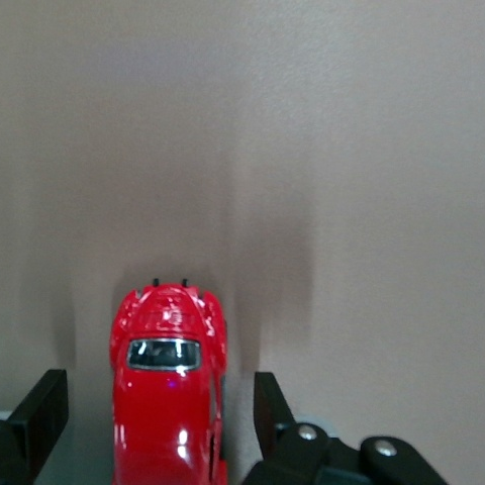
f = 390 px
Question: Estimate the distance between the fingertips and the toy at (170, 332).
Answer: Close to 62 millimeters.

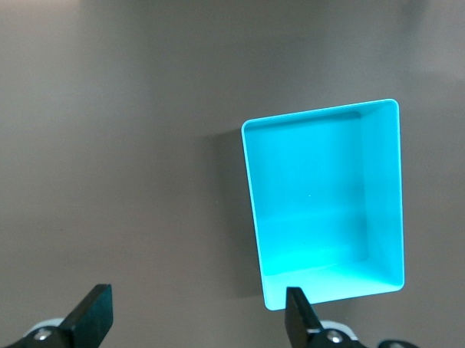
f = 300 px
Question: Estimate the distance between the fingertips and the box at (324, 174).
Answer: Close to 430 millimeters.

